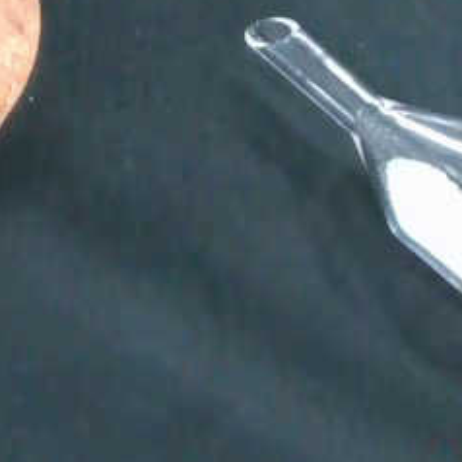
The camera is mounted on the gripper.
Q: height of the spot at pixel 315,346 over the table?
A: approx. 0.000 m
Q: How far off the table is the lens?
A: approx. 0.231 m
